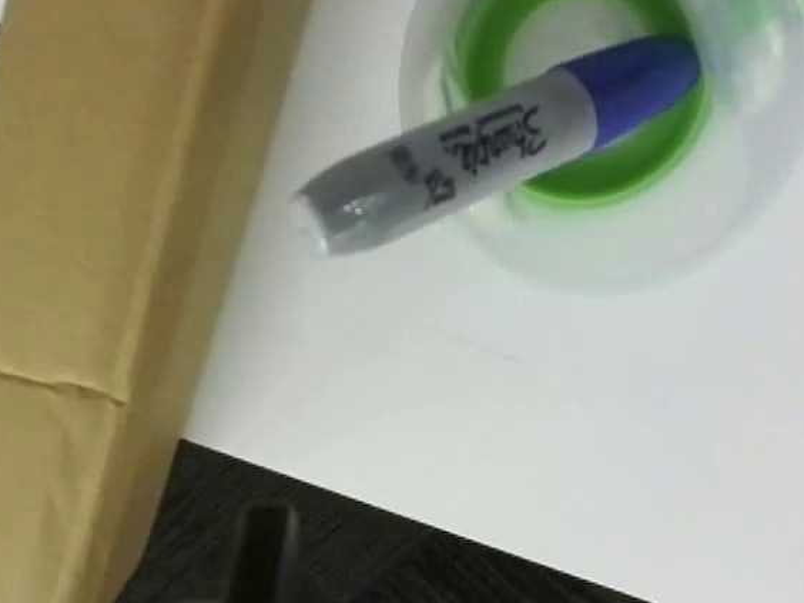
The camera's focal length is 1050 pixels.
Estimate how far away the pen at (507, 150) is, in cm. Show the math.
Actual span ~ 2.0 cm
Edges: (486, 101), (522, 182)
Apparent span = sqrt((522 - 486)**2 + (182 - 101)**2) = 89 px
Distance = focal length * actual span / apparent span = 1050 * 2.0 / 89 = 23.6 cm
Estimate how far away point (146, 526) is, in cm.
33.2
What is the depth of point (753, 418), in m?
0.327
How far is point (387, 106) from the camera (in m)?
0.302
